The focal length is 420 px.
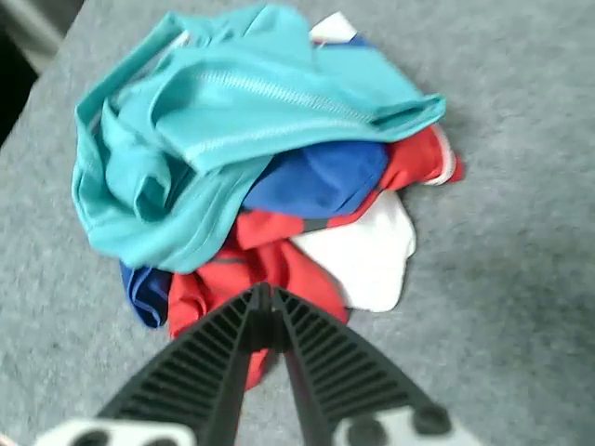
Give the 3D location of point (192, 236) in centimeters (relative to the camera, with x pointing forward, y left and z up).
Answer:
(22.4, 5.5, -0.7)

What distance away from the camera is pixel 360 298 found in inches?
10.93

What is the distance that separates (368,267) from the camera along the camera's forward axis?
27.2cm

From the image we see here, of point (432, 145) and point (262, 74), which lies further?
point (432, 145)

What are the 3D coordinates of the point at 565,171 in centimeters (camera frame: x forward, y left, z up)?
(28.2, -18.1, 3.5)

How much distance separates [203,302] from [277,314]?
15.9cm

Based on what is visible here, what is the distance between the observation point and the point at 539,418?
24.7 centimetres

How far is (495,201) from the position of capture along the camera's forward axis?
0.29 metres

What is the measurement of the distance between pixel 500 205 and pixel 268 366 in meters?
0.19

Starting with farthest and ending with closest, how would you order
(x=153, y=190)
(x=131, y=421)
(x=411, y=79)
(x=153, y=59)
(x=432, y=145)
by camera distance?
(x=411, y=79) > (x=153, y=59) > (x=432, y=145) > (x=153, y=190) > (x=131, y=421)

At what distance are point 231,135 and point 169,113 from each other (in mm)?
46

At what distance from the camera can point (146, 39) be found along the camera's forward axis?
28.0 centimetres

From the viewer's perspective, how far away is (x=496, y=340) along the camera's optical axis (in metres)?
0.26

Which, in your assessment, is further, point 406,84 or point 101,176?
point 101,176

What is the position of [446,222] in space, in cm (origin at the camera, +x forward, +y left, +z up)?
(29.0, -10.4, 0.1)

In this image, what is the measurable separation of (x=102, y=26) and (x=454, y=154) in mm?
360

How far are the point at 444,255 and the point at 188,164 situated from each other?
0.18m

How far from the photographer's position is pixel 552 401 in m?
0.25

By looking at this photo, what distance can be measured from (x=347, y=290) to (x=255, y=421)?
10.8 centimetres

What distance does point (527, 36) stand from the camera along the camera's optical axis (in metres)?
0.31

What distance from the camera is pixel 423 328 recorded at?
27.4cm

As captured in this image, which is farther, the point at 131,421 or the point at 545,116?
the point at 545,116

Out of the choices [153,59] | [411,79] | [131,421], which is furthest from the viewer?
[411,79]
